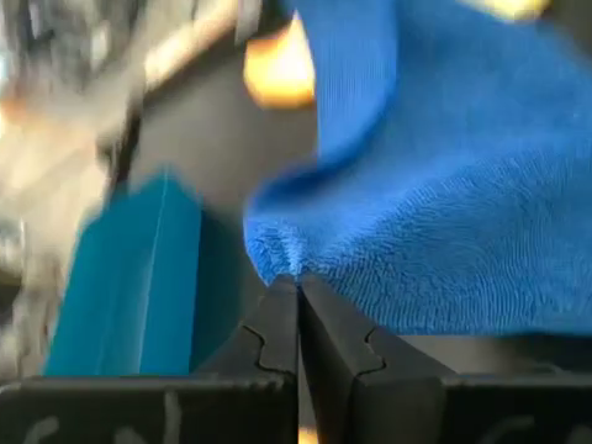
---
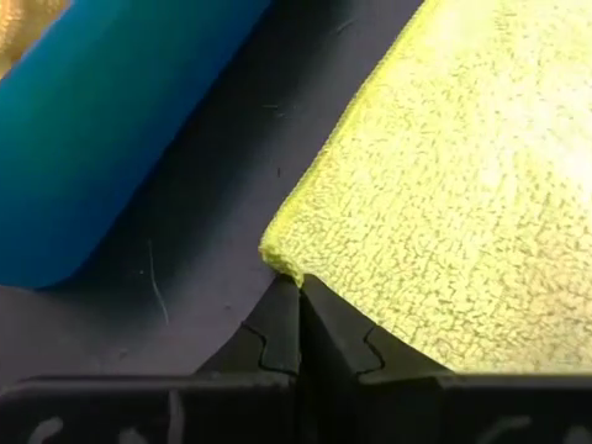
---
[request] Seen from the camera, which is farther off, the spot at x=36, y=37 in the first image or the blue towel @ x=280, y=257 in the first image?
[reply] The spot at x=36, y=37 in the first image
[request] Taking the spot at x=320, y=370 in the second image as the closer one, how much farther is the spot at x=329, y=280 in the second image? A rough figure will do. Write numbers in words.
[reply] Forty-one millimetres
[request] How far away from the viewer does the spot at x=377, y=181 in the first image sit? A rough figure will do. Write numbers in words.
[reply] One hundred fifty-three millimetres
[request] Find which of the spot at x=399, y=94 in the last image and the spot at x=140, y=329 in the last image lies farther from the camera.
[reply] The spot at x=399, y=94 in the last image
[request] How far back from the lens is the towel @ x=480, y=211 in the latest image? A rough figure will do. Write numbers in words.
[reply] One hundred twenty-seven millimetres
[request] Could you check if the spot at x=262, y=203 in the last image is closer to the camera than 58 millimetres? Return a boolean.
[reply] False
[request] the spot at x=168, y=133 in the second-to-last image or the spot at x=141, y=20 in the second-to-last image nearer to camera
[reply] The spot at x=168, y=133 in the second-to-last image
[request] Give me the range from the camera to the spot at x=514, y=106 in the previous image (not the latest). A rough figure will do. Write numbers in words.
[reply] One hundred eighty-two millimetres
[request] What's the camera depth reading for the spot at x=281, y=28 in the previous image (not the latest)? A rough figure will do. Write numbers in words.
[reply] Six hundred millimetres
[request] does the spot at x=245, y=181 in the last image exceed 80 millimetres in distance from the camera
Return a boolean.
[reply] True
